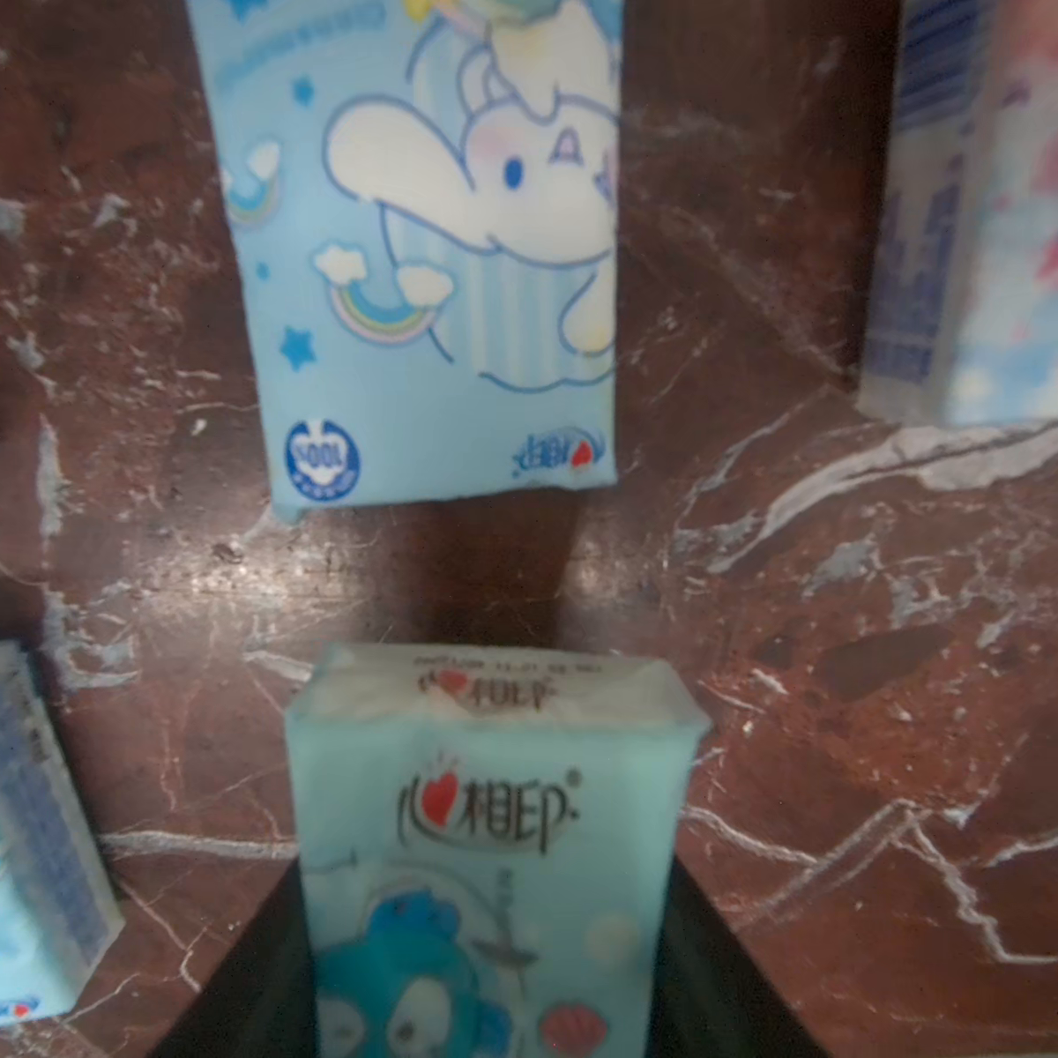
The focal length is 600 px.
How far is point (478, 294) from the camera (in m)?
0.07
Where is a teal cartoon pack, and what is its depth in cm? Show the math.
Location: (417, 126)
Opposite edges: (237, 255), (614, 255)
Size in the image = 614 - 237 = 377 px
Actual size ≈ 4.8 cm
Distance from the camera = focal length · actual size / size in the image = 600 · 4.8 / 377 = 7.6 cm
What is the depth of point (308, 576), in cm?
12.0
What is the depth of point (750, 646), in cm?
12.9
